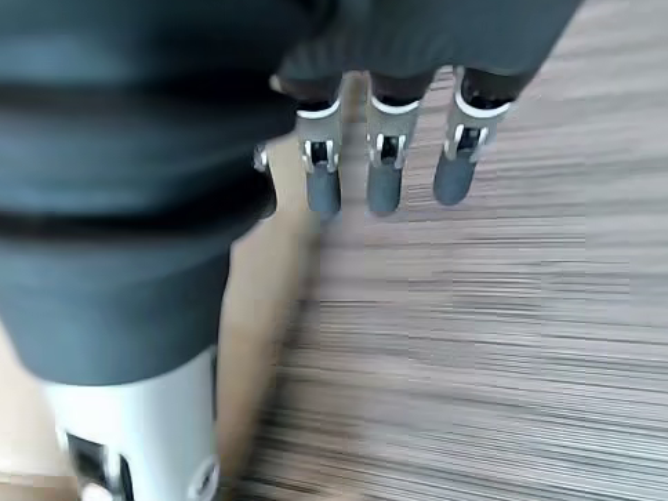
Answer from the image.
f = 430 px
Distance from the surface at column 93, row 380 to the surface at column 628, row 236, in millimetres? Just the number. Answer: 691
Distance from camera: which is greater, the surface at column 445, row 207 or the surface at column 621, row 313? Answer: surface at column 445, row 207
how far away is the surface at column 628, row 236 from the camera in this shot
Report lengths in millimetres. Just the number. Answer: 608
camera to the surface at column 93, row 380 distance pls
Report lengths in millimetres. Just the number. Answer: 61
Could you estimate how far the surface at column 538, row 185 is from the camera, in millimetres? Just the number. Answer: 669
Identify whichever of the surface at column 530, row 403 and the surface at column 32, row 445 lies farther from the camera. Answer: surface at column 530, row 403
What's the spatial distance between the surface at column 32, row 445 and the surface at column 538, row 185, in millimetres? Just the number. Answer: 679
